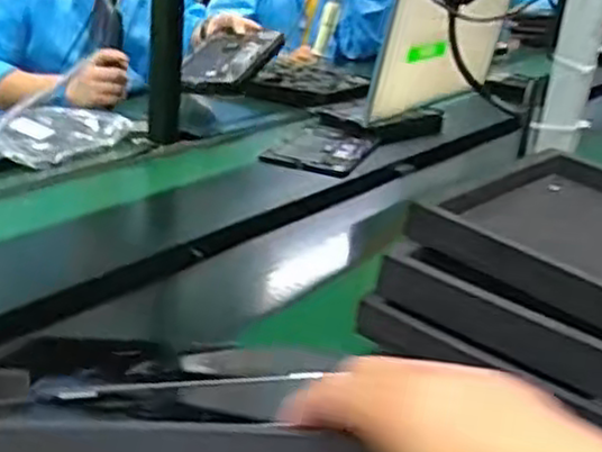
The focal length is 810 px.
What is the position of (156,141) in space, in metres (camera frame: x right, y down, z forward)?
(-0.244, -0.143, 1.373)

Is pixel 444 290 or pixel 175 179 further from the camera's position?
pixel 175 179

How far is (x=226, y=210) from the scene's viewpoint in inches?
54.80

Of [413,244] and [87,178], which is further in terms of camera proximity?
[87,178]

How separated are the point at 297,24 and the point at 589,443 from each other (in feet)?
6.375

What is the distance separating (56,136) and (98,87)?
0.194 m

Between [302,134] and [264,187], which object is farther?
[302,134]

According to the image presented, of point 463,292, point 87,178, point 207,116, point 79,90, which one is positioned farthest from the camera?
point 207,116

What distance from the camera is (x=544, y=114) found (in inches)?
38.65

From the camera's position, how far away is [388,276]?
721 mm

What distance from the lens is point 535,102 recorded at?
0.981 metres

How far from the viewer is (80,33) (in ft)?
5.024

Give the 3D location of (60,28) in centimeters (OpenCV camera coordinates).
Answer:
(-45.7, -37.4, 153.6)

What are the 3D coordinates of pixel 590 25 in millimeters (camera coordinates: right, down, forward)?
(332, -230, 943)

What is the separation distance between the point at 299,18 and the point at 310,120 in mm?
639

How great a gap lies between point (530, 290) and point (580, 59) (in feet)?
1.195

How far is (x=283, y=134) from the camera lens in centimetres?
153.3

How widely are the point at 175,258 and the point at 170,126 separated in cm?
40.3

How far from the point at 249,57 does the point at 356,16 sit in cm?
73.2

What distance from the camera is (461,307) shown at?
69.4 centimetres

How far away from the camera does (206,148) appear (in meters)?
1.425

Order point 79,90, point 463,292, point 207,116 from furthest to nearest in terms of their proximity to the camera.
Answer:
point 207,116
point 79,90
point 463,292

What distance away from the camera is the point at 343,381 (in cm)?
35.8
